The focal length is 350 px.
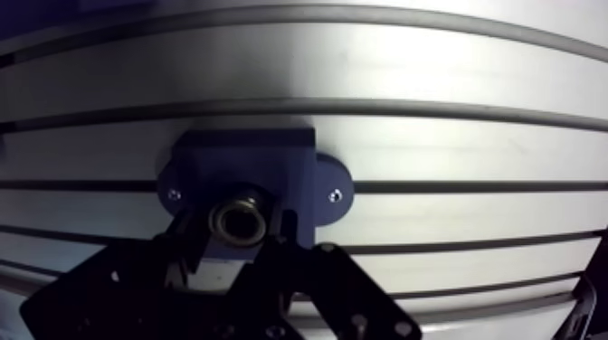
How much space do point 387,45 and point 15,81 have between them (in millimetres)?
244

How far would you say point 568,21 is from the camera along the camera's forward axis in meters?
0.14

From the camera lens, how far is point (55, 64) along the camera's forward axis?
0.17 meters

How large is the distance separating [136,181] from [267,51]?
125mm

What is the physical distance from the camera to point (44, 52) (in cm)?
17.1

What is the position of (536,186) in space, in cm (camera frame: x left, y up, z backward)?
(-17.0, -0.5, -20.7)

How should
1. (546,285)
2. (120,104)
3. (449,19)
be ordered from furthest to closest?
1. (546,285)
2. (120,104)
3. (449,19)

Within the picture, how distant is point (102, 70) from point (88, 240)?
146mm

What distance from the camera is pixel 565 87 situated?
0.544ft

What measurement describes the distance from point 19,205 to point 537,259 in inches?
17.53

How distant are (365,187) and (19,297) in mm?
380

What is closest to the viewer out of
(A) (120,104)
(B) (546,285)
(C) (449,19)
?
(C) (449,19)

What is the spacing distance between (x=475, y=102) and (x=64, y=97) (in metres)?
0.25

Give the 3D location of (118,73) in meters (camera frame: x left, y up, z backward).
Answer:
(0.106, 0.061, -0.174)

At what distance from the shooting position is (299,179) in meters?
0.18

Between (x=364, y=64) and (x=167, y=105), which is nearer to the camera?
(x=364, y=64)

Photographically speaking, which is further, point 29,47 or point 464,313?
point 464,313

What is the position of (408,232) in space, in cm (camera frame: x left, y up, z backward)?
(-7.2, -3.6, -22.2)

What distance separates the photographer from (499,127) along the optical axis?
18.3 cm

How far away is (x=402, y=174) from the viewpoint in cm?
20.1

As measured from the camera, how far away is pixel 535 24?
15.0 centimetres

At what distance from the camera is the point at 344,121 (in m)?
0.19

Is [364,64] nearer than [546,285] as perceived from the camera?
Yes
